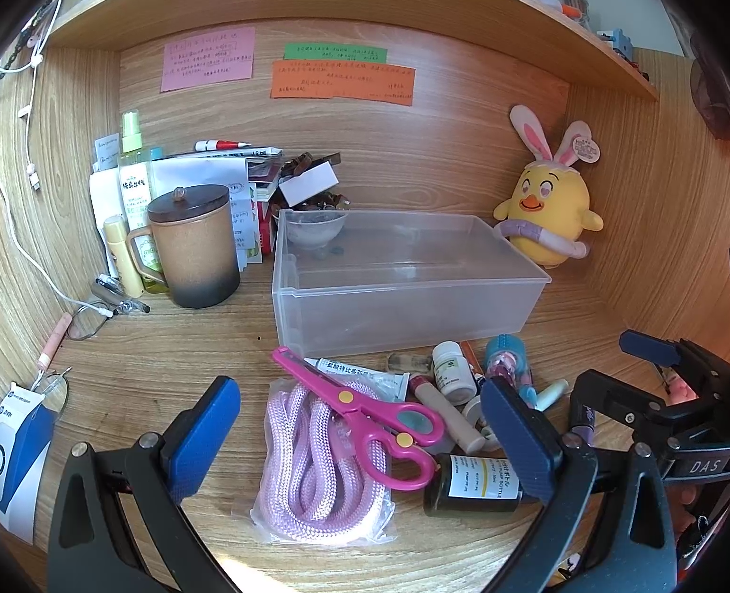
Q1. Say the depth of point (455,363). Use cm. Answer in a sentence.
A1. Point (455,363) is at a depth of 21.4 cm.

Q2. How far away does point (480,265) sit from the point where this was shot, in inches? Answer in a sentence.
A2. The distance from the camera to point (480,265) is 14.4 in.

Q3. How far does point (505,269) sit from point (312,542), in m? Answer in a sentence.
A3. Measured point to point, point (312,542) and point (505,269) are 0.325 m apart.

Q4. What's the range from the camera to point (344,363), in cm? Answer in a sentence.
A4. Looking through the camera, point (344,363) is about 24.2 cm away.

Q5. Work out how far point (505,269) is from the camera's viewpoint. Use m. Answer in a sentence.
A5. The estimated depth of point (505,269) from the camera is 0.316 m.

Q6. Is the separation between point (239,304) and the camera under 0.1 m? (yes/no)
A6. no

